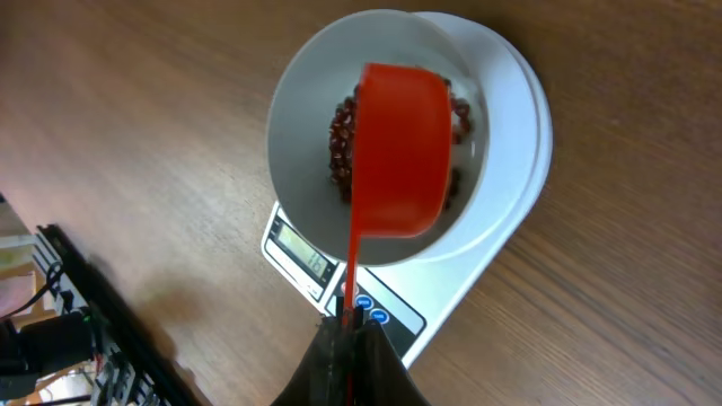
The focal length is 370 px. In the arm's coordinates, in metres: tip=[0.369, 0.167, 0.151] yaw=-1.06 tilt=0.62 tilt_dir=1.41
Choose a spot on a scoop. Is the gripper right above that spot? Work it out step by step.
Scoop: pixel (402, 140)
Where the gripper would land: (472, 250)
Offset right in the picture ~ 0.007 m, ignoring height (the point only appears left of the landing spot because of the viewpoint)
Offset up in the picture ~ 0.051 m
Picture right, in the arm's axes = (cos(yaw), sin(yaw)) = (cos(-1.06), sin(-1.06)) = (0.489, -0.872)
Picture up, in the arm's axes = (-sin(yaw), cos(yaw)) = (0.872, 0.489)
Move = offset right * picture right + offset up * picture up = 0.007 * (0.489, -0.872) + 0.051 * (0.872, 0.489) = (0.048, 0.019) m
Goal = tip + move = (0.369, 0.167) + (0.048, 0.019) = (0.417, 0.186) m
Distance to move = sqrt(0.048**2 + 0.019**2) = 0.052 m
Lined up (within 0.02 m)? 0.052 >= 0.02, so no
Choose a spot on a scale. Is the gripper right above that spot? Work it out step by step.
Scale: pixel (412, 291)
Where the gripper would land: (472, 250)
Offset right in the picture ~ -0.038 m
Offset up in the picture ~ -0.030 m
Picture right, in the arm's axes = (cos(yaw), sin(yaw)) = (cos(-1.06), sin(-1.06)) = (0.489, -0.872)
Picture up, in the arm's axes = (-sin(yaw), cos(yaw)) = (0.872, 0.489)
Move = offset right * picture right + offset up * picture up = -0.038 * (0.489, -0.872) + (-0.030) * (0.872, 0.489) = (-0.045, 0.018) m
Goal = tip + move = (0.369, 0.167) + (-0.045, 0.018) = (0.324, 0.185) m
Distance to move = sqrt((-0.045)**2 + 0.018**2) = 0.048 m
Lined up (within 0.02 m)? 0.048 >= 0.02, so no
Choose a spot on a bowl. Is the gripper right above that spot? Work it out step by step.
Bowl: pixel (377, 35)
Where the gripper would land: (472, 250)
Offset right in the picture ~ -0.036 m
Offset up in the picture ~ 0.112 m
Picture right, in the arm's axes = (cos(yaw), sin(yaw)) = (cos(-1.06), sin(-1.06)) = (0.489, -0.872)
Picture up, in the arm's axes = (-sin(yaw), cos(yaw)) = (0.872, 0.489)
Move = offset right * picture right + offset up * picture up = -0.036 * (0.489, -0.872) + 0.112 * (0.872, 0.489) = (0.080, 0.086) m
Goal = tip + move = (0.369, 0.167) + (0.080, 0.086) = (0.449, 0.253) m
Distance to move = sqrt(0.080**2 + 0.086**2) = 0.117 m
Lined up (within 0.02 m)? 0.117 >= 0.02, so no
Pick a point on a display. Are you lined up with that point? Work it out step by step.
Display: pixel (311, 261)
Where the gripper would land: (472, 250)
Offset right in the picture ~ -0.121 m
Offset up in the picture ~ -0.022 m
Picture right, in the arm's axes = (cos(yaw), sin(yaw)) = (cos(-1.06), sin(-1.06)) = (0.489, -0.872)
Picture up, in the arm's axes = (-sin(yaw), cos(yaw)) = (0.872, 0.489)
Move = offset right * picture right + offset up * picture up = -0.121 * (0.489, -0.872) + (-0.022) * (0.872, 0.489) = (-0.078, 0.095) m
Goal = tip + move = (0.369, 0.167) + (-0.078, 0.095) = (0.291, 0.262) m
Distance to move = sqrt((-0.078)**2 + 0.095**2) = 0.123 m
Lined up (within 0.02 m)? 0.123 >= 0.02, so no
